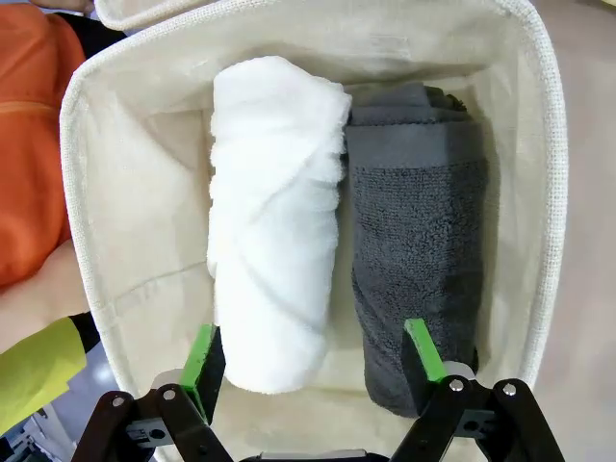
Of pixel 353,316 and pixel 371,205, which has the smaller depth?
Answer:
pixel 371,205
When you look at this photo, can you tell me which of the two, pixel 123,244 or pixel 108,75, is positioned farther away from the camera that took it?
Answer:
pixel 123,244
For this image, is the camera closer to pixel 449,157 or not, when compared with pixel 215,119?
Answer:
yep
What's the depth of pixel 121,132 in this frame? I need it in centimetres. Leave out the unit.
Answer:
17.7
Straight-line distance, pixel 108,75 to pixel 215,119? I need it in centimetres. Leave out the unit.
Answer:
6.6
